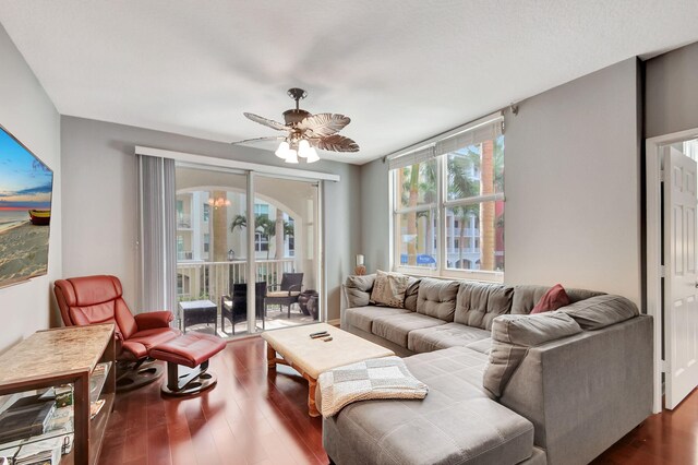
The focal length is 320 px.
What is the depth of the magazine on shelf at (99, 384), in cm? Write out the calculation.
Endpoints: (106, 362), (91, 402)
Real size ≈ 30.7 cm
Size in the image = sqrt((106 - 91)^2 + (402 - 362)^2) = 43 px
Depth = focal length * real size / size in the image = 320 * 30.7 / 43 = 228.5 cm
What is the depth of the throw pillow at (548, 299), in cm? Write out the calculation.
Endpoints: (531, 312), (568, 297)
Real size ≈ 30.1 cm
Size in the image = sqrt((568 - 531)^2 + (312 - 297)^2) = 40 px
Depth = focal length * real size / size in the image = 320 * 30.1 / 40 = 240.8 cm
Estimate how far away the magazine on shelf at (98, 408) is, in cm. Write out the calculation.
Endpoints: (103, 399), (91, 419)
Real size ≈ 15.7 cm
Size in the image = sqrt((103 - 91)^2 + (419 - 399)^2) = 23 px
Depth = focal length * real size / size in the image = 320 * 15.7 / 23 = 218.4 cm
